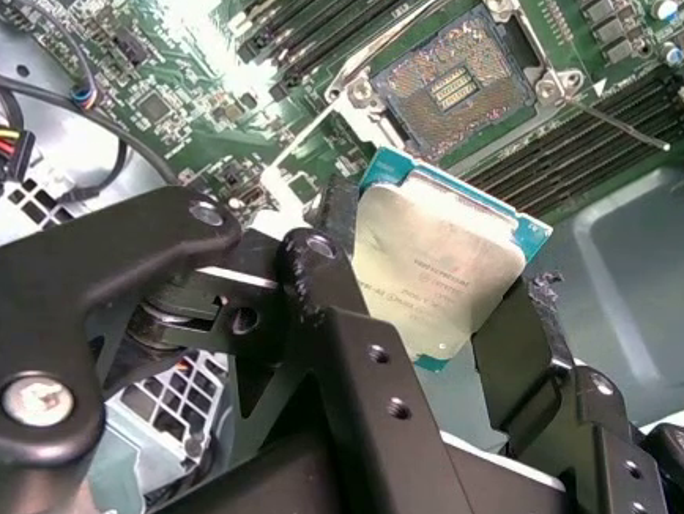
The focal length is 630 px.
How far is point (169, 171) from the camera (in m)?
0.303
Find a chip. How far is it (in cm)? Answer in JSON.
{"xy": [457, 85], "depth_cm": 28.4}
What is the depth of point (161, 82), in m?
0.289
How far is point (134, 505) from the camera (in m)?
0.330
